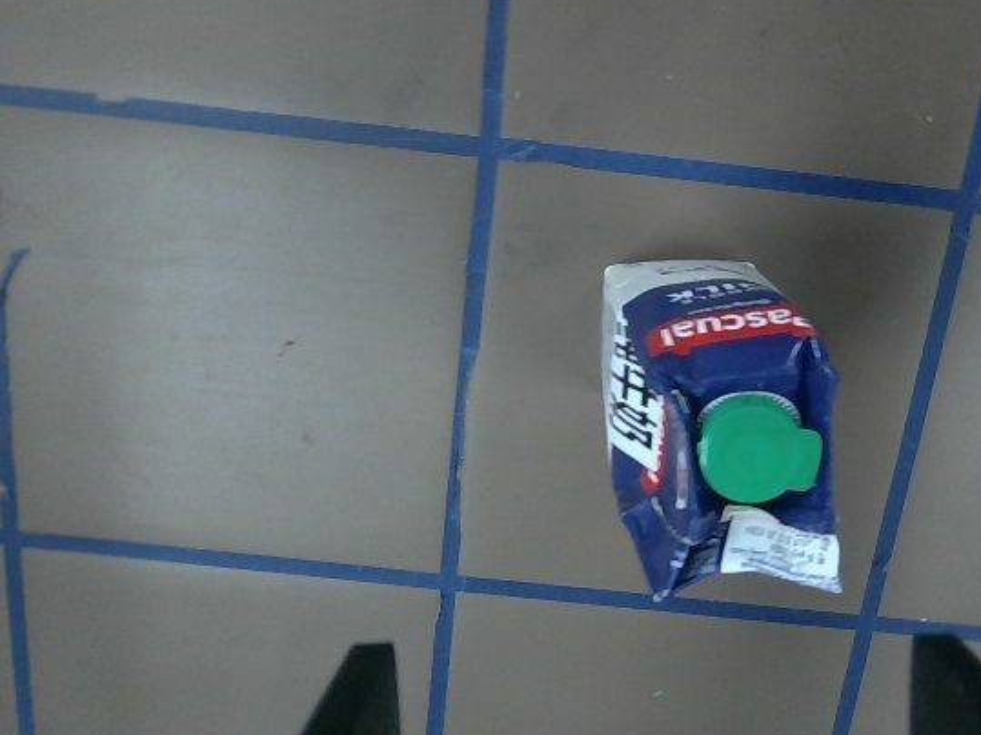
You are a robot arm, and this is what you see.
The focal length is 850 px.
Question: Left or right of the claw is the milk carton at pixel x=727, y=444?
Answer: right

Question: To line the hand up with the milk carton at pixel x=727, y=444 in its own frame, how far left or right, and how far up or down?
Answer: right: 2.9cm; up: 2.0cm

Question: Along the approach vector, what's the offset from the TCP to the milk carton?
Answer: 9.3cm

